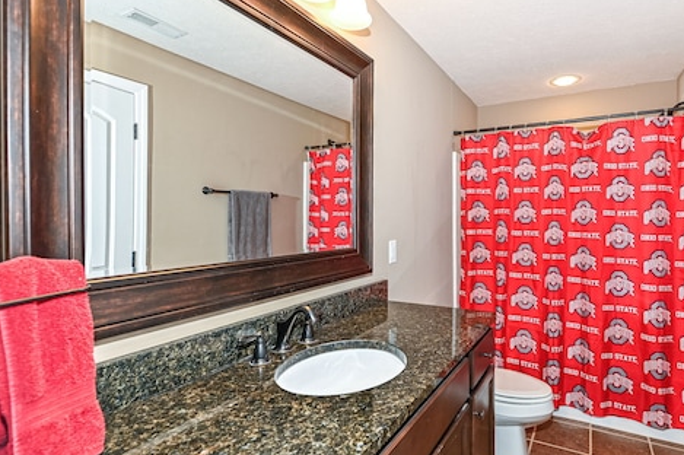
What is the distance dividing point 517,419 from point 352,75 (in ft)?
5.85

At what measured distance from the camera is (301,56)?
1.39 metres

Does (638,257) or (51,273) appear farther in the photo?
(638,257)

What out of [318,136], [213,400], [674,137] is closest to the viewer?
[213,400]

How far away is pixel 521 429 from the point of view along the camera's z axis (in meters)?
1.95

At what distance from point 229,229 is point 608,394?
2.40 m

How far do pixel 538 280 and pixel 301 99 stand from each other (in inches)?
73.7

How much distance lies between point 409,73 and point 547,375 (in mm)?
2041

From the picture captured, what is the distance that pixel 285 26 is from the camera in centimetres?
130

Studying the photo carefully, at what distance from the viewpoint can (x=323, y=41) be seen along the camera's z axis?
4.70ft

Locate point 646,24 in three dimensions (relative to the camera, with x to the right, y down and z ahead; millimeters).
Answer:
(1522, -1018, 1730)

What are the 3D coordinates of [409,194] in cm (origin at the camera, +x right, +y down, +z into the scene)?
(37, -18, 206)

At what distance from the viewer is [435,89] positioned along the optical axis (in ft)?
7.66

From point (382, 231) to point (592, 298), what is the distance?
1429 millimetres

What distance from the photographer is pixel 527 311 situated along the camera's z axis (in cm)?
241

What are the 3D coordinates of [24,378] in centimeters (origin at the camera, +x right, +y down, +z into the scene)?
(-45, 22, 63)

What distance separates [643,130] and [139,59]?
2428 millimetres

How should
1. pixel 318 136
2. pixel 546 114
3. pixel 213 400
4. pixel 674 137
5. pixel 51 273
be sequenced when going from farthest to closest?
pixel 546 114 > pixel 674 137 > pixel 318 136 > pixel 213 400 > pixel 51 273

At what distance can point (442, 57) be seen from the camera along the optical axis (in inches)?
88.2

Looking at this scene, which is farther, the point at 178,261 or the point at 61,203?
the point at 178,261

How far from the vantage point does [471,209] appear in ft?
8.50

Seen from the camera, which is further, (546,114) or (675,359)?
(546,114)

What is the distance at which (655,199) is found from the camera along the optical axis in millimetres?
1988
